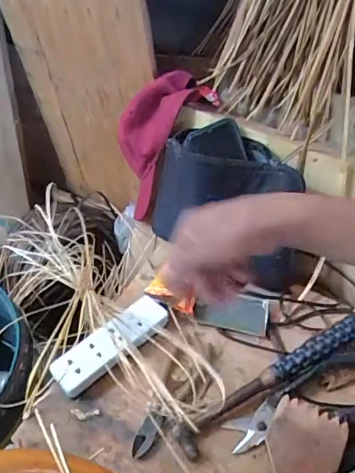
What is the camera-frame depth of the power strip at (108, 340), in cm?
57.0
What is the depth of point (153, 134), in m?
0.66
